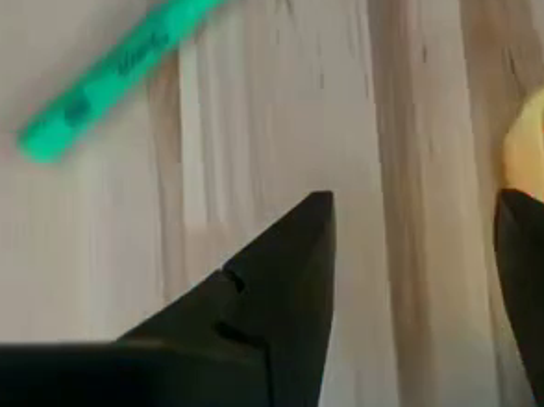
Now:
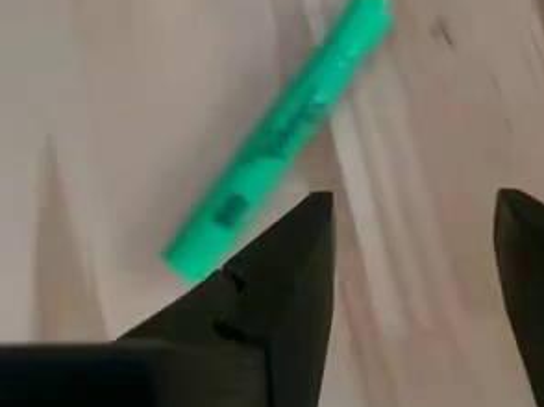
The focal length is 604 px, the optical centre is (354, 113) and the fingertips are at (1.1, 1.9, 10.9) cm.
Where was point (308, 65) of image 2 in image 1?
[164, 6]
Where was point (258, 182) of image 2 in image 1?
[105, 93]
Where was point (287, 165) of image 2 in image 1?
[132, 84]
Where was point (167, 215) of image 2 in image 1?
[26, 105]
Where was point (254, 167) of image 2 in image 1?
[104, 81]
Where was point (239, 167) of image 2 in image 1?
[91, 79]
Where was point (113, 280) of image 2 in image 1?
out of view
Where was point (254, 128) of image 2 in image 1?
[110, 50]
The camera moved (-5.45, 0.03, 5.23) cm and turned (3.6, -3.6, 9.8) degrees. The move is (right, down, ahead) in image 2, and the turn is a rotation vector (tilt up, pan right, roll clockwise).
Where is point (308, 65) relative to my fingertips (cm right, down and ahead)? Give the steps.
In image 1: (164, 6)
Lens distortion: small
Corrected for the turn = (164, 6) rotated by (-3.6, 3.6, -9.8) degrees = (194, 76)
Parallax in x = 194 - 308 = -114 px
Pixels from centre = 194 - 354 = -160 px
Depth = (focal length · move right - pixels from centre · move ahead) / parallax = (604 · (-5.45) - (-160) · 5.23) / (-114) = (-3291.8 - (-836.8)) / (-114) = -2455 / (-114) = 21.5 cm
Right of the camera = (x - centre x) · depth / focal length = (308 - 354) · 21.5 / 604 = -1.6 cm
Down from the camera = (y - centre y) · depth / focal length = (65 - 113) · 21.5 / 604 = -1.7 cm
Offset = (right, down, depth) - fingertips = (-1.6, -1.7, 21.5) - (1.1, 1.9, 10.9) = (-2.7, -3.6, 10.6) cm
Between the fingers? no
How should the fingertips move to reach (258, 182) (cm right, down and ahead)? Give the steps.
In image 1: (105, 93)
Lens distortion: small
Corrected for the turn = (105, 93) rotated by (-3.6, 3.6, -9.8) degrees = (151, 169)
Parallax in x = 151 - 258 = -107 px
Pixels from centre = 151 - 354 = -203 px
Depth = (focal length · move right - pixels from centre · move ahead) / parallax = (604 · (-5.45) - (-203) · 5.23) / (-107) = (-3291.8 - (-1061.69)) / (-107) = -2230.11 / (-107) = 20.8 cm
Right of the camera = (x - centre x) · depth / focal length = (258 - 354) · 20.8 / 604 = -3.3 cm
Down from the camera = (y - centre y) · depth / focal length = (182 - 113) · 20.8 / 604 = 2.4 cm
Offset = (right, down, depth) - fingertips = (-3.3, 2.4, 20.8) - (1.1, 1.9, 10.9) = (-4.4, 0.5, 9.9) cm
Between the fingers? no
